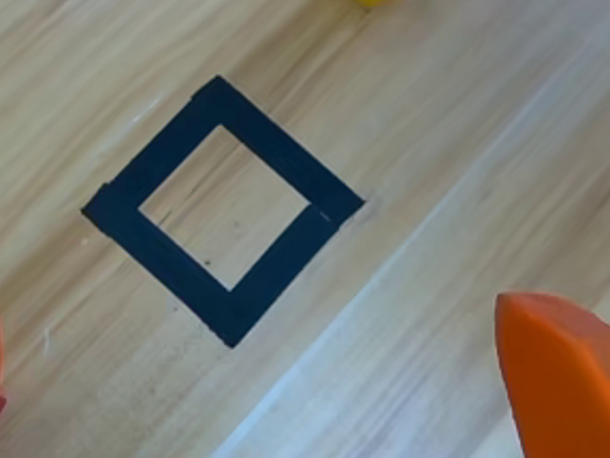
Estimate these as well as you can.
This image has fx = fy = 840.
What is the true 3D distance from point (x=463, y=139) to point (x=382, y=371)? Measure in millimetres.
Around 130 mm.

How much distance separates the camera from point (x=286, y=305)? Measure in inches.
Around 16.3 in.

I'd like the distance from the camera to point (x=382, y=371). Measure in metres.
Around 0.412 m.

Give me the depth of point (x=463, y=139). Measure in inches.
Around 17.8 in.

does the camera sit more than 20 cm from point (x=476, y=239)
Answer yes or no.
Yes.

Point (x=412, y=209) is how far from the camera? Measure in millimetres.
Around 437 mm.

